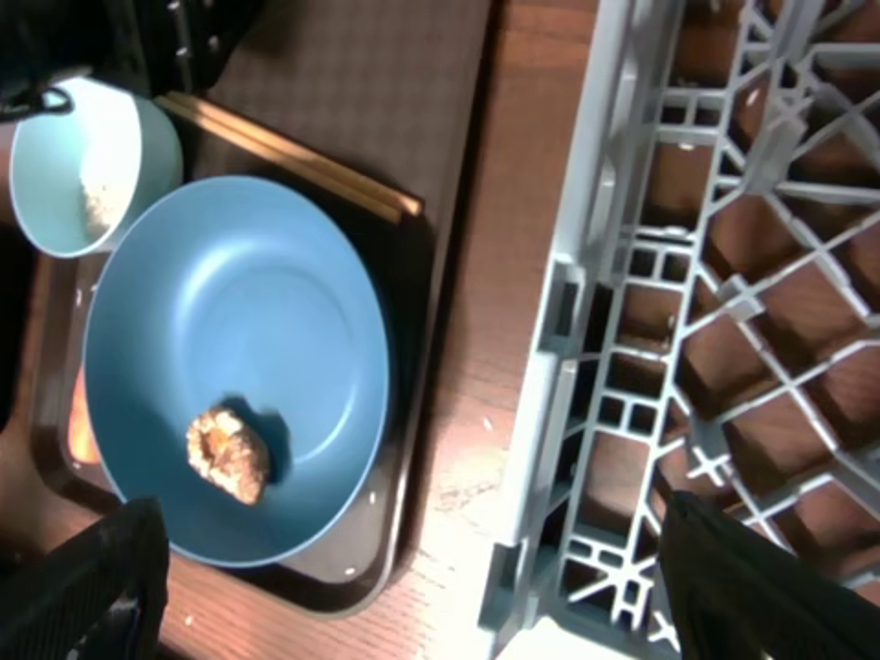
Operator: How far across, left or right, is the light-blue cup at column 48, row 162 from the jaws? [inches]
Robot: Looks like 10.0 in to the left.
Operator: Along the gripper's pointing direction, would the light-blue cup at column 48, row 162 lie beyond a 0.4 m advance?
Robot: no
